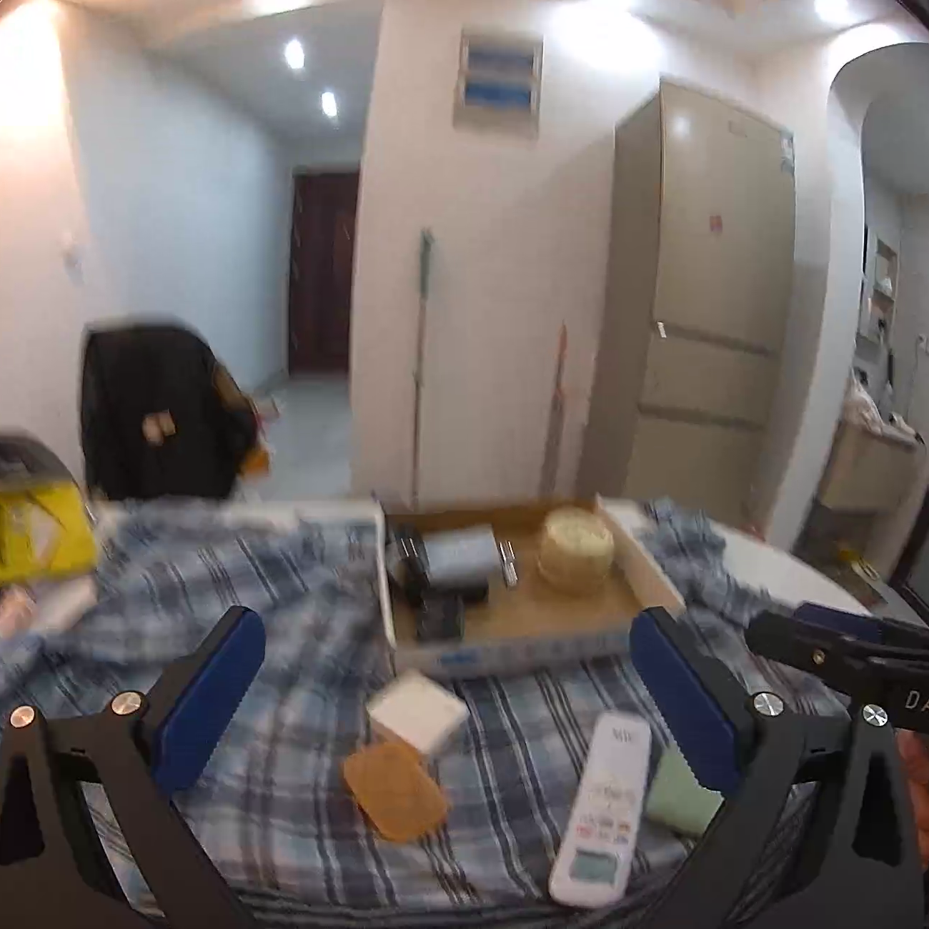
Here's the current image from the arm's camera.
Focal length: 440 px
Query: If this photo were rotated a quarter turn clockwise, which part would the green pouch end up in, bottom or top?
Result: bottom
Query: Which way should the camera pan to bring the green pouch to the centre of the view, left or right?
Result: right
Query: Should the camera pan right to bring the checked cloth @ (x=276, y=594) to the centre of the shot?
Result: no
